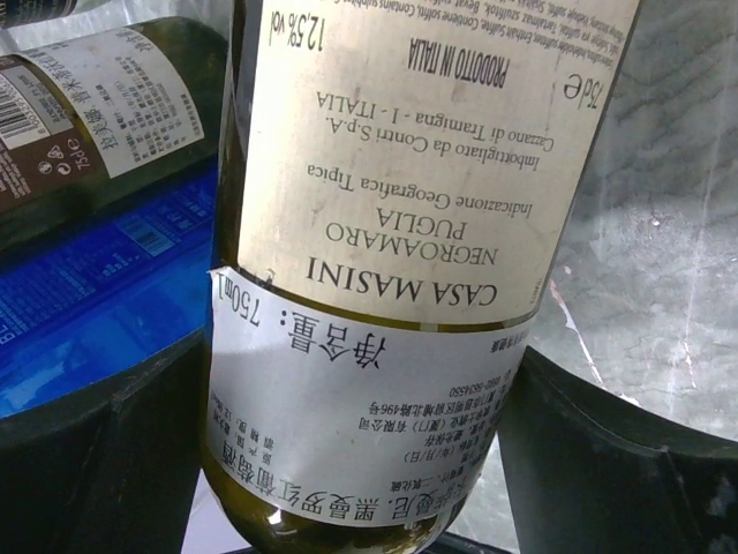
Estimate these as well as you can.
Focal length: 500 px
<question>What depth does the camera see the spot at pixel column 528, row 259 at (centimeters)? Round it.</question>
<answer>Depth: 9 cm.</answer>
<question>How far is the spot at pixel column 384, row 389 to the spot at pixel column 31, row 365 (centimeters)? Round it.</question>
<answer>Straight line: 17 cm.</answer>
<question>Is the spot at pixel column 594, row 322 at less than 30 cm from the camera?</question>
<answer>Yep</answer>
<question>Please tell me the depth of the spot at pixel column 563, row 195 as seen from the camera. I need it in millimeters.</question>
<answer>Roughly 88 mm.</answer>
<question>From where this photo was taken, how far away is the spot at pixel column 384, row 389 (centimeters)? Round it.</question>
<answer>It's roughly 9 cm from the lens.</answer>
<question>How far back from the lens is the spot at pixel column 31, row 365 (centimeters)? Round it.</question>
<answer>Somewhere near 20 cm.</answer>
